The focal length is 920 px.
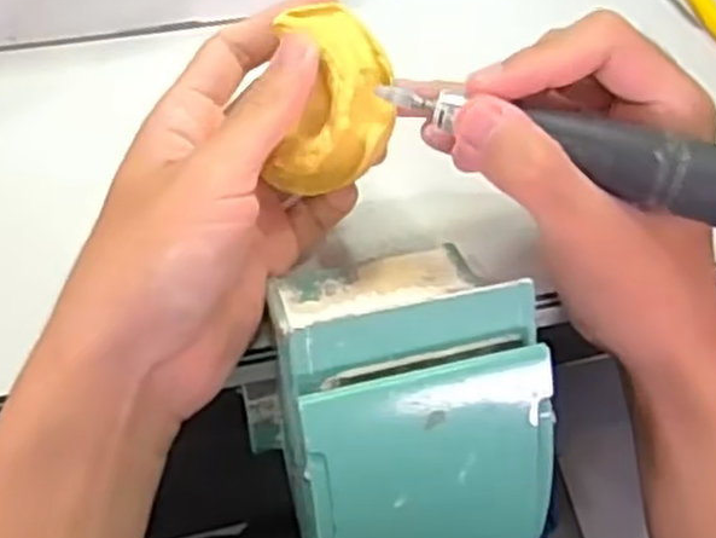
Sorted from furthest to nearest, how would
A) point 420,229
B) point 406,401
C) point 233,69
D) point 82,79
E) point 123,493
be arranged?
point 82,79 → point 420,229 → point 233,69 → point 123,493 → point 406,401

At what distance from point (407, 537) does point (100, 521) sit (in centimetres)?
9.5

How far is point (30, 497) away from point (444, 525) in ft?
0.409

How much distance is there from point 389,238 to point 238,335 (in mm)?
84

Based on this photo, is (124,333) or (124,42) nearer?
(124,333)

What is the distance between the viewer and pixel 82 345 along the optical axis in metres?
0.279

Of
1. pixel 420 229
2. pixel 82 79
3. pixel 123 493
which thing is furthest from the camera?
pixel 82 79

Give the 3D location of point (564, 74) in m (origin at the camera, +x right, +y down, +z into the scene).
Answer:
(0.065, -0.061, 0.283)

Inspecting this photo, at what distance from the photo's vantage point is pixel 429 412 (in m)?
0.265

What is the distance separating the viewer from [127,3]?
40.7 cm

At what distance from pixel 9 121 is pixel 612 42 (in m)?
0.254

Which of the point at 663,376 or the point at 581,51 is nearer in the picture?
the point at 581,51

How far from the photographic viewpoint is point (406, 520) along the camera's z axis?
0.923ft

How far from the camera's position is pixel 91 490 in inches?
11.38

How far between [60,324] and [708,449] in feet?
0.717

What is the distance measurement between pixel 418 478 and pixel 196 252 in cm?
9.4

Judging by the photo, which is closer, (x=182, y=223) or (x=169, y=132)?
(x=182, y=223)

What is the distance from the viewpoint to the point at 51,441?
0.923 ft

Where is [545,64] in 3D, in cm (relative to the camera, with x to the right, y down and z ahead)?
(5.8, -6.4, 28.1)

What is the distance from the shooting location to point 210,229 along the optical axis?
0.917 ft

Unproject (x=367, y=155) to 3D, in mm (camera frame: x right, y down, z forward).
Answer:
(3, -39, 308)

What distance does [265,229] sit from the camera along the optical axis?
0.335 metres

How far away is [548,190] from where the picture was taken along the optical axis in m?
0.273
